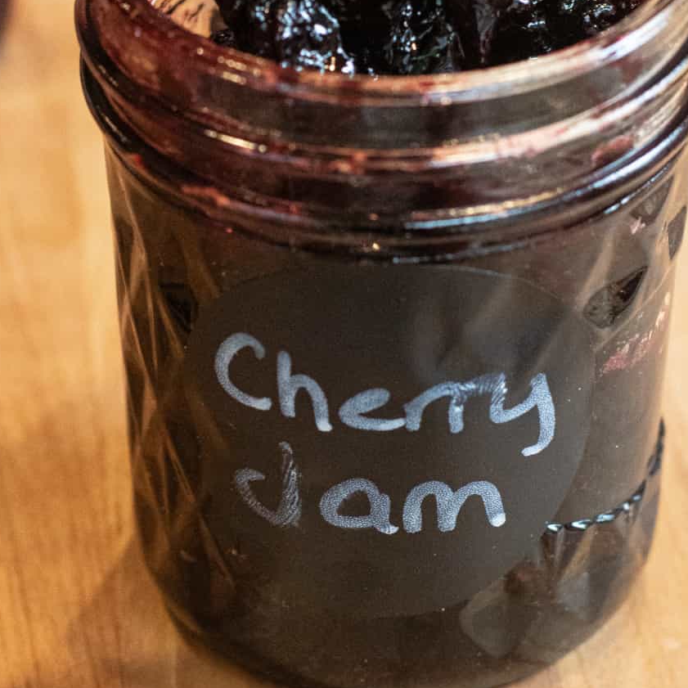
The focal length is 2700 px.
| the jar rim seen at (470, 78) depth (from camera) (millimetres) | 277 |
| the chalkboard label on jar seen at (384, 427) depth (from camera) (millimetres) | 300 |
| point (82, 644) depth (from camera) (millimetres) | 341 |
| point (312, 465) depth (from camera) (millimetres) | 305 |
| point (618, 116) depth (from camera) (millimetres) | 286 |
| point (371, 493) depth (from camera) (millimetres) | 305 |
